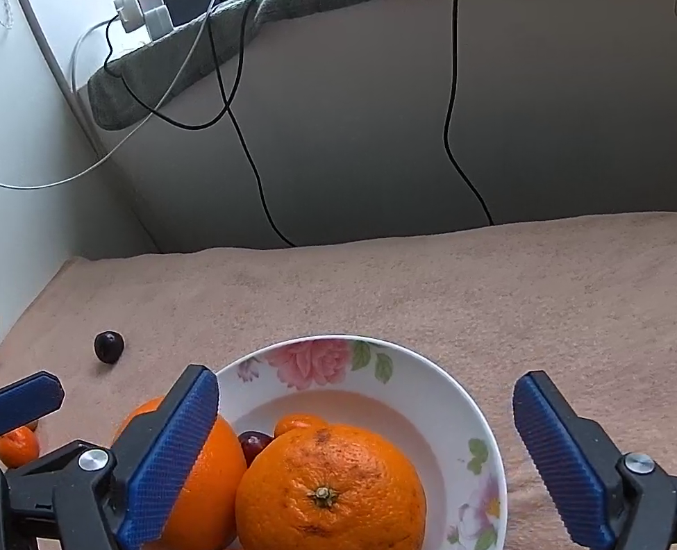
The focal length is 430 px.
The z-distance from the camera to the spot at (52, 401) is 15.6 centimeters.
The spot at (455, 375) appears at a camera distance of 21.4 centimeters.
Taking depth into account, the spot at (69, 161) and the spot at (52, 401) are 47.9 centimeters apart.
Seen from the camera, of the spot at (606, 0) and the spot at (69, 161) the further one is the spot at (69, 161).
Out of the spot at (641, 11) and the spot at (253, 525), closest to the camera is the spot at (253, 525).
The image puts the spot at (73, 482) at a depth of 6.3 centimeters.
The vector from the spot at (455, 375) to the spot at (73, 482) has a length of 18.8 centimeters.
